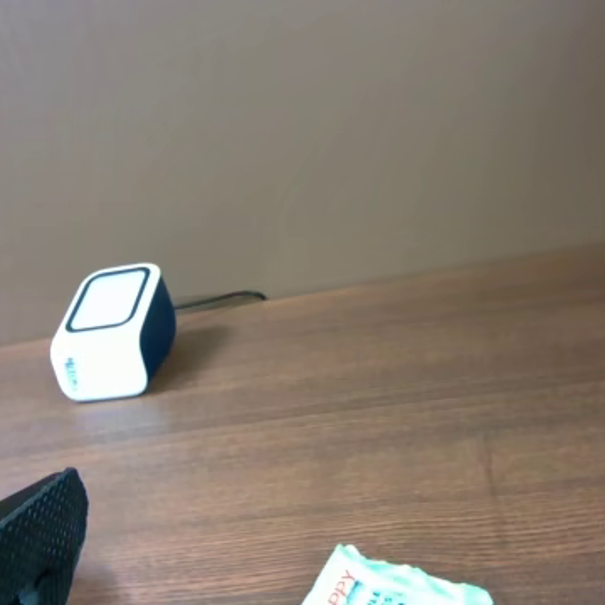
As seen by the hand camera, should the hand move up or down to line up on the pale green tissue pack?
Down
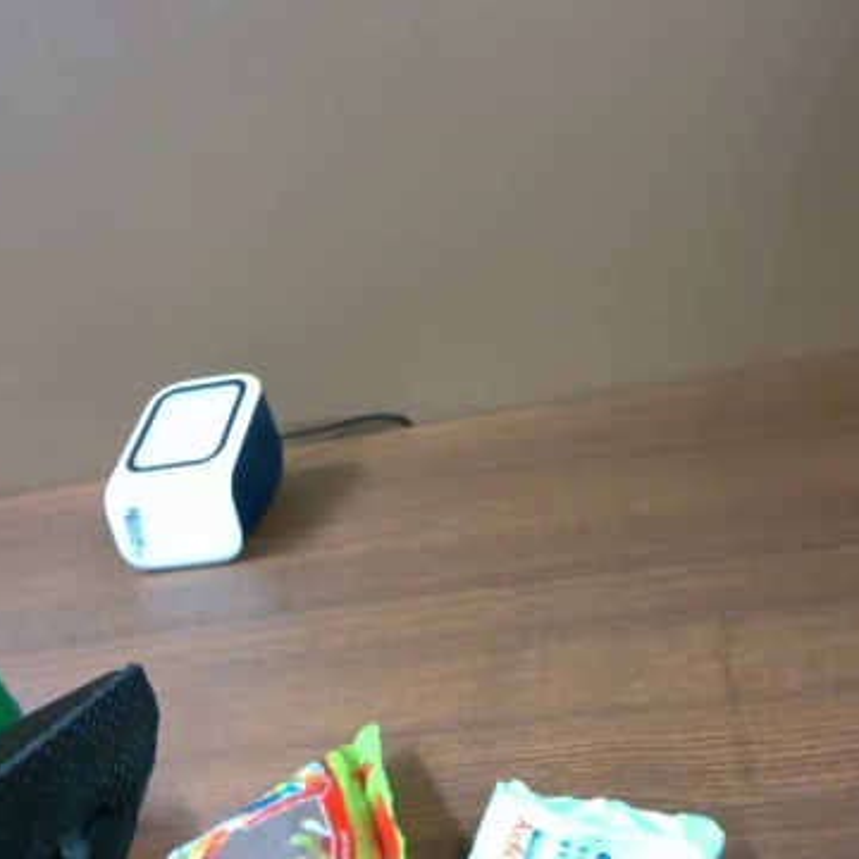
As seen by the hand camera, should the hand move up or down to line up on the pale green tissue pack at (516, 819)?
Down
